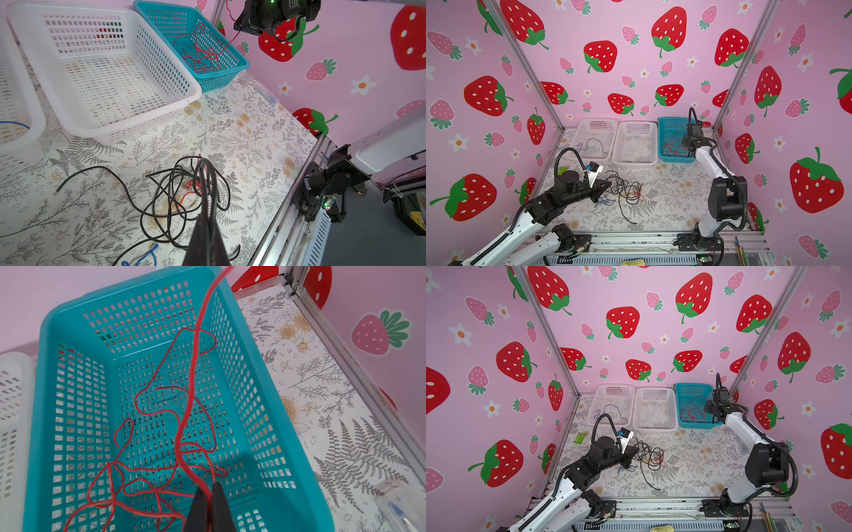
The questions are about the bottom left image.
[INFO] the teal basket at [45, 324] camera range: 24 cm.
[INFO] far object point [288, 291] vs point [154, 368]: Point [288, 291].
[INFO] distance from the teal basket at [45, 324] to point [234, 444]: 31 cm.
